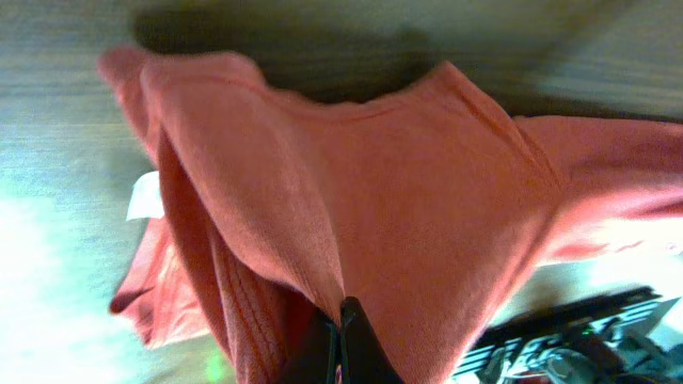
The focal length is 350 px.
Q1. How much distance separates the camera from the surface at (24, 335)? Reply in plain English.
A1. 24.0 cm from the camera.

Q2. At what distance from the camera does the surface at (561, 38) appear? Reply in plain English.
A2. Somewhere near 24.7 cm.

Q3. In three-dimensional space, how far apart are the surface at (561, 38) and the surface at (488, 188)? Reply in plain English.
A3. I get 11.9 cm.

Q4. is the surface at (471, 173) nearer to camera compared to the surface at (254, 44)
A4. no

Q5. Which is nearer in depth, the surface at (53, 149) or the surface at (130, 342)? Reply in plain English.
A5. The surface at (53, 149) is closer.

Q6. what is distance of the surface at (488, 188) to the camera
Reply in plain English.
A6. Estimated at 26.0 cm.

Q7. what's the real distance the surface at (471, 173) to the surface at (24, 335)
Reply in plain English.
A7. About 33.8 cm.

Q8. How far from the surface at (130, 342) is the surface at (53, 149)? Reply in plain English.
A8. About 17.1 cm apart.

